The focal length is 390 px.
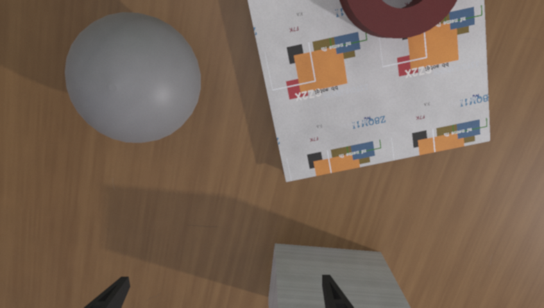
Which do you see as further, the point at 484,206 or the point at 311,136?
the point at 484,206

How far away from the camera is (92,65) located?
0.17 m

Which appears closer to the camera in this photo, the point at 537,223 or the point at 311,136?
the point at 311,136

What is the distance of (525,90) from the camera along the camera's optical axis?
0.24 m

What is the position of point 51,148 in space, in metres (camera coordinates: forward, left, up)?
(0.249, 0.141, 0.004)

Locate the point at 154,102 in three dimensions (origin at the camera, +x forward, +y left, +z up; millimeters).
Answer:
(180, 54, 24)

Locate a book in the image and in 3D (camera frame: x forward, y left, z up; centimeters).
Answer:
[369,85], at (22.9, -5.7, 4.0)

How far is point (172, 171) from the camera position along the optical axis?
0.836 ft

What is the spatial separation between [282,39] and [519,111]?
0.523 ft

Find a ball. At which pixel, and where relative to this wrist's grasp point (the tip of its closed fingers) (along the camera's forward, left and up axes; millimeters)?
(133,77), offset (31, 45, 80)

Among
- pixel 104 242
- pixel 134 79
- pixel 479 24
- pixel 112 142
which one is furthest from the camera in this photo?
pixel 104 242

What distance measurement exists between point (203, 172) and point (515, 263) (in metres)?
0.23

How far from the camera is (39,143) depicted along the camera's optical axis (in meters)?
0.25

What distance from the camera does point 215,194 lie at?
26.0 centimetres

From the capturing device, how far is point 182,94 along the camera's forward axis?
0.619 feet

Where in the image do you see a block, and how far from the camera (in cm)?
(346, 269), 25.0 cm

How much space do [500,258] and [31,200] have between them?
1.078 feet

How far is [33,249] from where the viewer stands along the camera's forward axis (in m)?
0.27

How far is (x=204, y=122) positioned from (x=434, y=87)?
0.464 feet

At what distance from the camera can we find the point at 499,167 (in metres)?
0.26
